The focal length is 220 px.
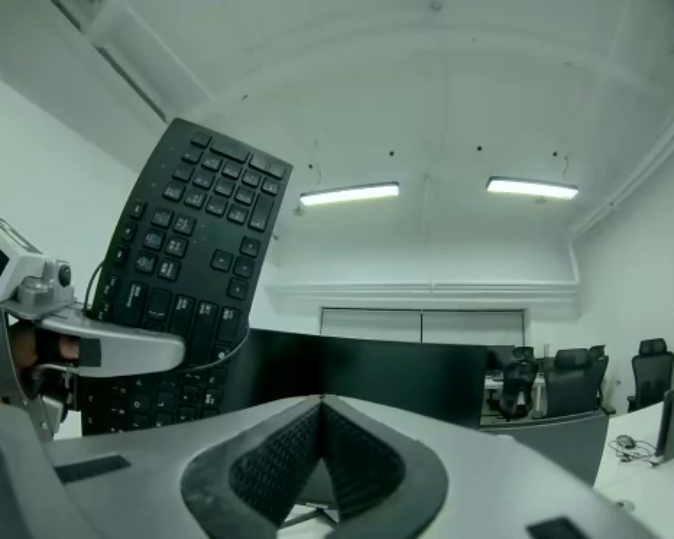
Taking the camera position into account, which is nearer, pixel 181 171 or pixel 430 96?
pixel 181 171

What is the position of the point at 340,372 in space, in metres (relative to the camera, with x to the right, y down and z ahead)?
(0.008, 0.187, 0.372)

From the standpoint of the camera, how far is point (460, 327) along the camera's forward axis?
10.946 feet

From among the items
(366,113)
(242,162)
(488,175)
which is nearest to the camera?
(242,162)

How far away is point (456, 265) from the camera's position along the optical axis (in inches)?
123.67

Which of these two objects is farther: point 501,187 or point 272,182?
point 501,187

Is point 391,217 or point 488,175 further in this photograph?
point 391,217

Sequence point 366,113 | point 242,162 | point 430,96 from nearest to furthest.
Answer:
point 242,162 → point 430,96 → point 366,113

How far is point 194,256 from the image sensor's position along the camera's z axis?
15.8 cm

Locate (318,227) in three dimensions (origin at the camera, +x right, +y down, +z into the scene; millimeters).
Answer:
(-332, -787, 4049)

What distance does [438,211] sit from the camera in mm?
3333

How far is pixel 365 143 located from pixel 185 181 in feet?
9.321

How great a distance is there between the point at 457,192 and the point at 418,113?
138.6 cm

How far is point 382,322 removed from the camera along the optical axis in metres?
3.696

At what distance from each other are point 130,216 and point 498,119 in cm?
307.9

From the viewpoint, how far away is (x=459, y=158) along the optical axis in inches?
97.50

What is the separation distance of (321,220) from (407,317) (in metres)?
2.258

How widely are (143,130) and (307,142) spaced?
198.1cm

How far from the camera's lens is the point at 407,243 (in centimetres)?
348.9

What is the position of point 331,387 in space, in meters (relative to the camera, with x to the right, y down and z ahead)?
(-0.008, 0.216, 0.363)

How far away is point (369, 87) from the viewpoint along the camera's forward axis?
1.869 meters

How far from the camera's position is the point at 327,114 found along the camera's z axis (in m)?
2.208

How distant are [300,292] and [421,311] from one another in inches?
83.92
